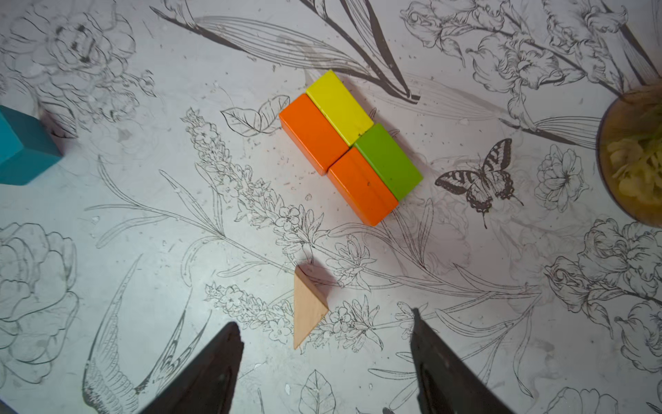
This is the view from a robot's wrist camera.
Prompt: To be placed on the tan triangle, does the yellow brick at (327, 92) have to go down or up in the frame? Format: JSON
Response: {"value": "down"}

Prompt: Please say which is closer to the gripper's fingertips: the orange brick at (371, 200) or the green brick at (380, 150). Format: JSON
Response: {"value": "orange brick"}

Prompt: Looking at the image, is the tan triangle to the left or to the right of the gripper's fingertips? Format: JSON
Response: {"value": "left"}

